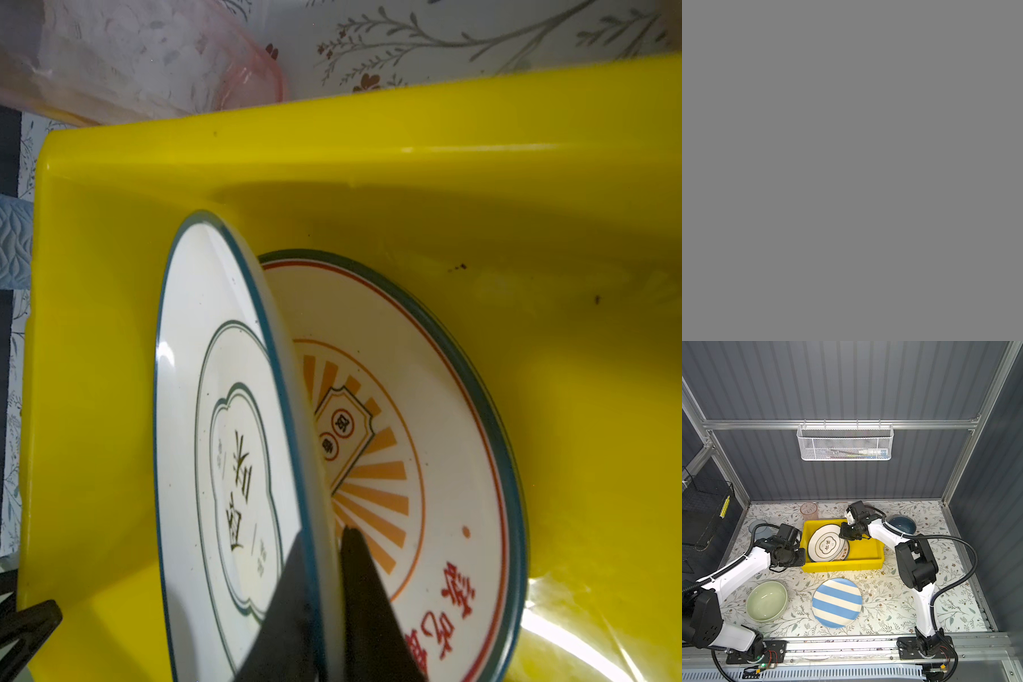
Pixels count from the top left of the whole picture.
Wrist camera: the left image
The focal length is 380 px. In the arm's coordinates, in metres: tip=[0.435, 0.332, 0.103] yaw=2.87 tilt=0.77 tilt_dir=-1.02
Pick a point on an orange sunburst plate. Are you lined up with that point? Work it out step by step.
Orange sunburst plate: at (425, 472)
Spot straight below the gripper: (423, 475)
Gap right in the picture ≈ 0.001 m
Gap up in the picture ≈ 0.001 m
Picture right, in the arm's axes = (cos(yaw), sin(yaw)) = (cos(2.87), sin(2.87)) = (-0.963, 0.268)
Picture up, in the arm's axes = (-sin(yaw), cos(yaw)) = (-0.268, -0.963)
Move = gap right × picture right + gap up × picture up = 0.001 × (-0.963, 0.268) + 0.001 × (-0.268, -0.963) = (-0.001, -0.001) m
Target = tip + move = (0.435, 0.332) + (-0.001, -0.001) = (0.434, 0.331) m
Length of the move = √((-0.001)² + (-0.001)²) = 0.001 m
Lined up (within 0.02 m)? 0.001 < 0.02, so yes
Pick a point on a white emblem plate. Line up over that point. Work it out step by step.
White emblem plate: at (217, 413)
Spot straight below the gripper: (423, 475)
Gap right in the picture ≈ -0.080 m
Gap up in the picture ≈ 0.019 m
Picture right, in the arm's axes = (cos(yaw), sin(yaw)) = (cos(2.87), sin(2.87)) = (-0.963, 0.268)
Picture up, in the arm's axes = (-sin(yaw), cos(yaw)) = (-0.268, -0.963)
Move = gap right × picture right + gap up × picture up = -0.080 × (-0.963, 0.268) + 0.019 × (-0.268, -0.963) = (0.072, -0.040) m
Target = tip + move = (0.435, 0.332) + (0.072, -0.040) = (0.507, 0.292) m
Length of the move = √(0.072² + (-0.040)²) = 0.082 m
Already lined up (within 0.02 m)? 0.082 ≥ 0.02, so no
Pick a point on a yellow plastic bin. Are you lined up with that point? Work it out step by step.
Yellow plastic bin: at (632, 177)
Spot straight below the gripper: (423, 475)
Gap right in the picture ≈ 0.061 m
Gap up in the picture ≈ 0.071 m
Picture right, in the arm's axes = (cos(yaw), sin(yaw)) = (cos(2.87), sin(2.87)) = (-0.963, 0.268)
Picture up, in the arm's axes = (-sin(yaw), cos(yaw)) = (-0.268, -0.963)
Move = gap right × picture right + gap up × picture up = 0.061 × (-0.963, 0.268) + 0.071 × (-0.268, -0.963) = (-0.078, -0.052) m
Target = tip + move = (0.435, 0.332) + (-0.078, -0.052) = (0.357, 0.280) m
Length of the move = √((-0.078)² + (-0.052)²) = 0.094 m
Lined up (within 0.02 m)? 0.094 ≥ 0.02, so no
